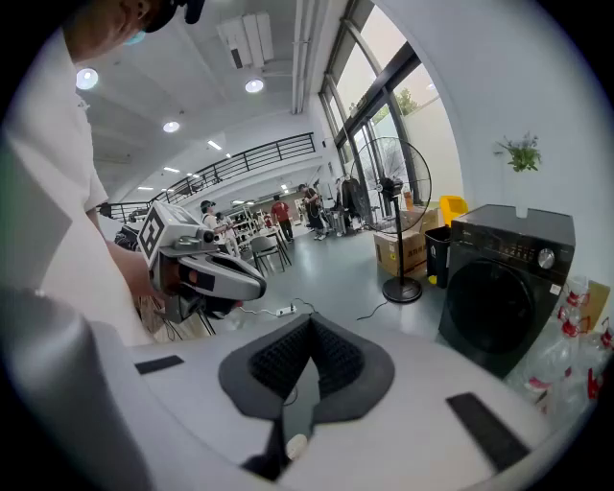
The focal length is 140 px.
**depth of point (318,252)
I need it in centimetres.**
Somewhere near 332.1 centimetres.

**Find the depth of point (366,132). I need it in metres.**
Around 2.388 metres.

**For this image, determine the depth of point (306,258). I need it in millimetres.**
Around 3189 millimetres.

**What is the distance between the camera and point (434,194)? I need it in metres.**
It's 1.520 metres away.

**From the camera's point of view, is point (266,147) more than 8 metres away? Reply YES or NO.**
NO

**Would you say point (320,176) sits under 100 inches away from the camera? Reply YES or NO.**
NO

